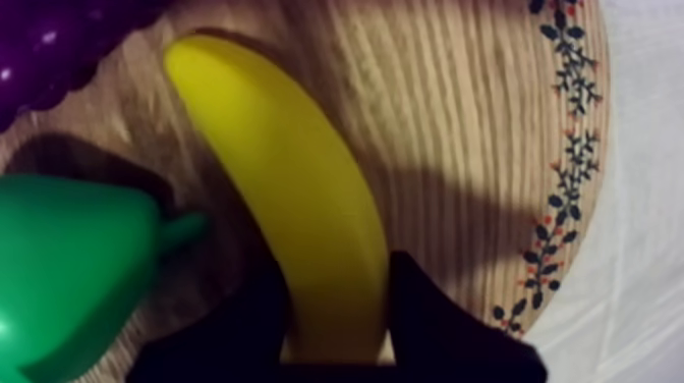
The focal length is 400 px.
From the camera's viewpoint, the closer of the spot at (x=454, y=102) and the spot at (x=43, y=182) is the spot at (x=43, y=182).
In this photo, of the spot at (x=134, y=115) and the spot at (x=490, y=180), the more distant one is the spot at (x=490, y=180).
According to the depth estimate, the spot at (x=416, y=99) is 11.9 cm from the camera.
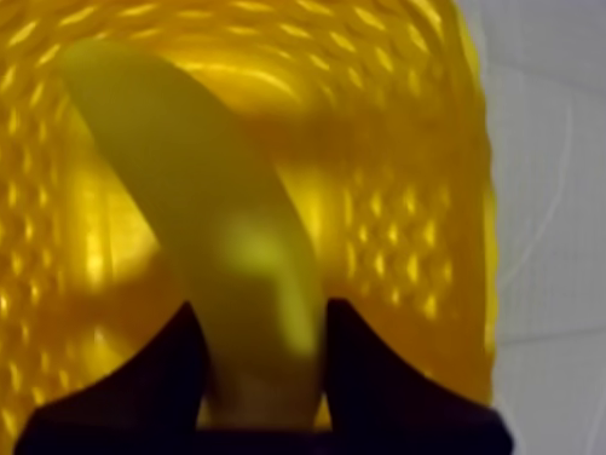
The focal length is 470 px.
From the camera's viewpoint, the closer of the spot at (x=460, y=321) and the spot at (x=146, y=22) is the spot at (x=460, y=321).
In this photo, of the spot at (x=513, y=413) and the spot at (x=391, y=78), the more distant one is the spot at (x=513, y=413).
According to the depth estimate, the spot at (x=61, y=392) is 17.8 cm from the camera.
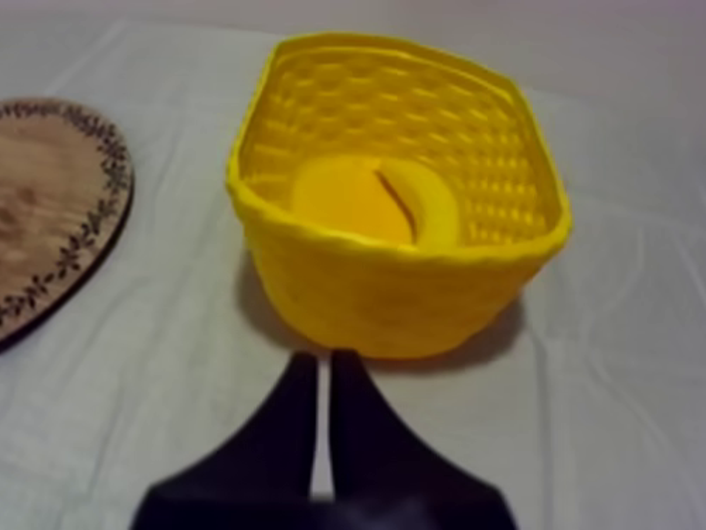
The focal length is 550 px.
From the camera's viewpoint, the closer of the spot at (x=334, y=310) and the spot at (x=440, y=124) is the spot at (x=334, y=310).
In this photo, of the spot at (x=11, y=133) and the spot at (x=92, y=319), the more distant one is the spot at (x=11, y=133).
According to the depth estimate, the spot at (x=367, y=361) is 31.3 cm from the camera.
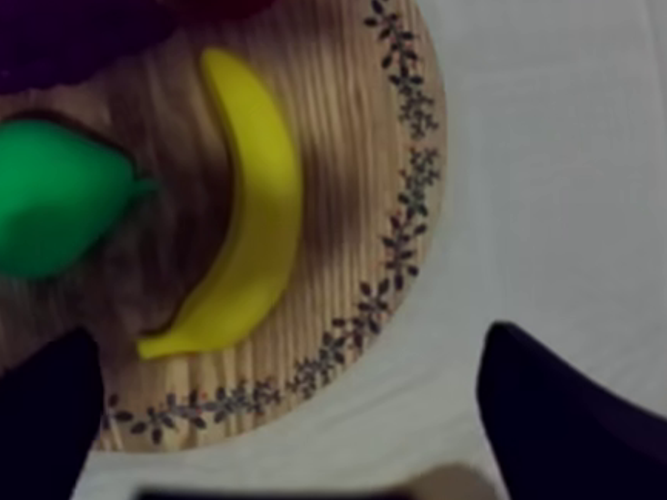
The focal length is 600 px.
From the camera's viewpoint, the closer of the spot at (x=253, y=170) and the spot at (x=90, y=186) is the spot at (x=90, y=186).
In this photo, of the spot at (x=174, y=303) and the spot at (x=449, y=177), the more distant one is the spot at (x=449, y=177).
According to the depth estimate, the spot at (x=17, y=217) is 19.3 cm from the camera.
